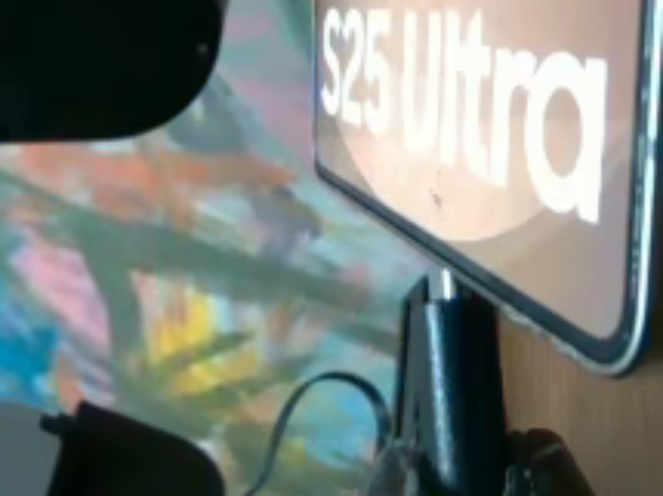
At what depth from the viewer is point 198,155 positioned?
102.3cm

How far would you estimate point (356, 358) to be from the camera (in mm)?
1231

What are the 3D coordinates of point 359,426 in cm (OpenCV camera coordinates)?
(4.0, 22.6, 131.3)

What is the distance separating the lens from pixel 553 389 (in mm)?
395

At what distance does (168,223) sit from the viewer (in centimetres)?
110.5

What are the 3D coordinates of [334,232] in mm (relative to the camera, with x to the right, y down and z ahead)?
(6, -18, 1075)

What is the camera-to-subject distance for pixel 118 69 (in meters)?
0.227

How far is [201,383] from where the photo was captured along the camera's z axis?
1311 millimetres

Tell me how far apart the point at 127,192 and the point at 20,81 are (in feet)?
2.829

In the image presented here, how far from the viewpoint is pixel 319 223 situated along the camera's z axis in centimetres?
107.0

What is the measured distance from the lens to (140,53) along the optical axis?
0.226m

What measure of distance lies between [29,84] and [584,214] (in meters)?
0.182

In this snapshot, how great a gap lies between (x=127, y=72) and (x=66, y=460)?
16.0 cm

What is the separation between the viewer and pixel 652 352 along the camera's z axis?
0.063m

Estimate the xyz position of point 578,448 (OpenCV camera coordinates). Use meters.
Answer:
(0.090, 0.072, 0.362)
